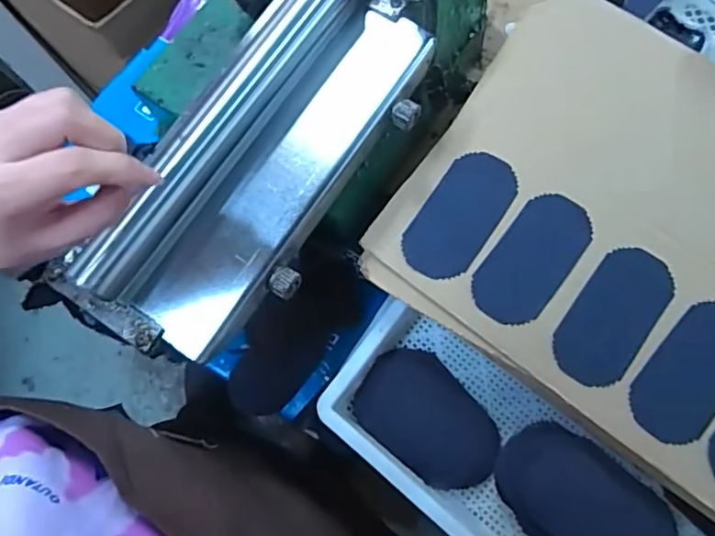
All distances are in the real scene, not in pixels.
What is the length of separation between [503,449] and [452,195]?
246 millimetres

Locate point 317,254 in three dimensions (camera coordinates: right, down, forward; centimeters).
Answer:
(-4.9, -1.6, 69.4)

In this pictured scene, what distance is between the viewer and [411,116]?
469mm

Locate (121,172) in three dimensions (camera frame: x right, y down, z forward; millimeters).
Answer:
(-122, -50, 297)

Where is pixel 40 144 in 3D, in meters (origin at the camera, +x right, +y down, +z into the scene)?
(-0.156, -0.061, 0.285)

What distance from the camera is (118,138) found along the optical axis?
0.302 meters

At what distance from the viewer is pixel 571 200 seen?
509 mm

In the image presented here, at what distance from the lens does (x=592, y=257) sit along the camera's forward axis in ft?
1.612

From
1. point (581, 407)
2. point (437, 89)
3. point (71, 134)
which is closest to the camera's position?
point (71, 134)

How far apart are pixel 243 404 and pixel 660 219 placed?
0.460m

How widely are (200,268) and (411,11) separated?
275 millimetres

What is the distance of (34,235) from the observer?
12.30 inches

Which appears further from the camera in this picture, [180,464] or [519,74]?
[519,74]

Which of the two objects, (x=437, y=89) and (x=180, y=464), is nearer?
(x=180, y=464)

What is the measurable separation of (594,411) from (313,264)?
1.191ft

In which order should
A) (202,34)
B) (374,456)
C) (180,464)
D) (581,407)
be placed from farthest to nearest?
(202,34) → (374,456) → (581,407) → (180,464)

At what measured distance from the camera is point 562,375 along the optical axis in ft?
1.527

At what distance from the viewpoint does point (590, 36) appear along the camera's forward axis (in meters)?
0.539

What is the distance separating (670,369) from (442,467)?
9.53 inches

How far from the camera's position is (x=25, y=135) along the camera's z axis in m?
0.282

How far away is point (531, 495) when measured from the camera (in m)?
0.508

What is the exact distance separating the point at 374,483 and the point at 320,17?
3.573 ft

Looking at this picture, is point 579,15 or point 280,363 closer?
point 579,15
